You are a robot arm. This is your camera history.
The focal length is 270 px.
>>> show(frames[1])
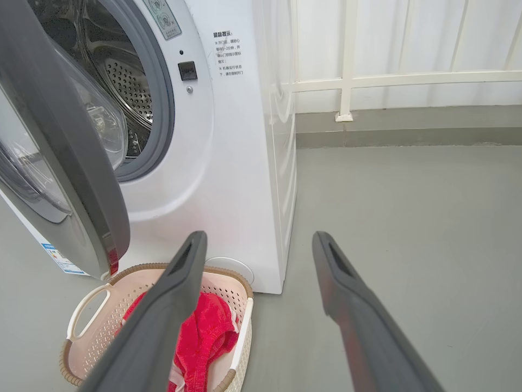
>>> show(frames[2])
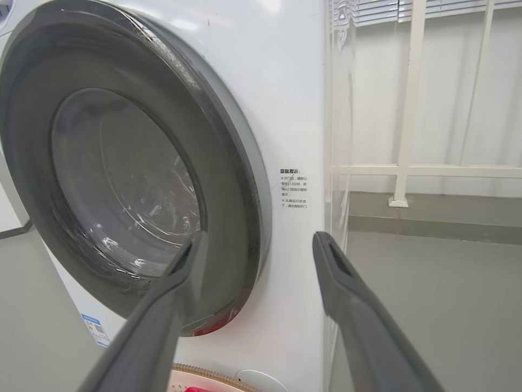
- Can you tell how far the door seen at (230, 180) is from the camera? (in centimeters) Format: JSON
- {"result_cm": 27.6}
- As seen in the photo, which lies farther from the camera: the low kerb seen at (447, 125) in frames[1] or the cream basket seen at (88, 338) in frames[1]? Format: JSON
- {"result": "low kerb"}
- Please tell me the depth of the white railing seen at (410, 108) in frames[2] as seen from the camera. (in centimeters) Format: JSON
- {"result_cm": 92.7}
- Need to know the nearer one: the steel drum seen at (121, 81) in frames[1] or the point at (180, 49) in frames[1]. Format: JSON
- {"result": "point at (180, 49) in frames[1]"}
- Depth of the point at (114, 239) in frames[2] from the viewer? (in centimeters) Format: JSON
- {"result_cm": 49.2}
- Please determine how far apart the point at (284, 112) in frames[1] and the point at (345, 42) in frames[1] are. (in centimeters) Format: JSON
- {"result_cm": 65.6}
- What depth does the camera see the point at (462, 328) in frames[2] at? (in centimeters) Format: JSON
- {"result_cm": 65.5}
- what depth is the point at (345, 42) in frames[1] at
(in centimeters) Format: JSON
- {"result_cm": 96.7}
